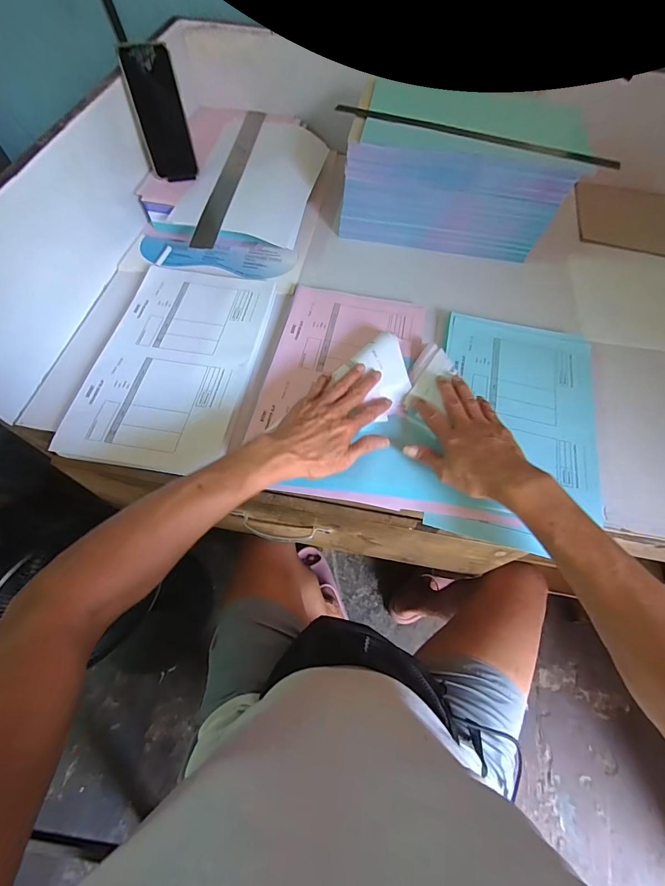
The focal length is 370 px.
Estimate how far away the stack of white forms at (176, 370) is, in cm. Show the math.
Edge pixels: (196, 273), (130, 466)
Actual size ~ 30.3 cm
Apparent size = sqrt((196 - 130)**2 + (466 - 273)**2) = 204 px
Distance from the camera = focal length * actual size / apparent size = 370 * 30.3 / 204 = 55.0 cm
